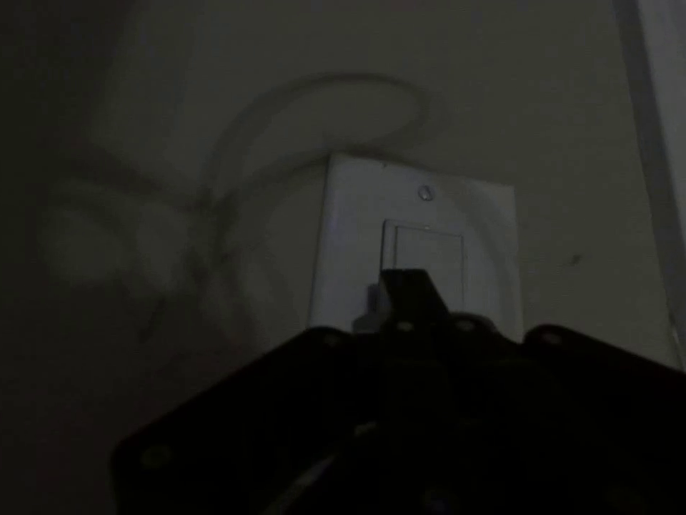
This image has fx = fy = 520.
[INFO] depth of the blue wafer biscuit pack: Not in frame.
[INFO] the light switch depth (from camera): 8.6 inches.
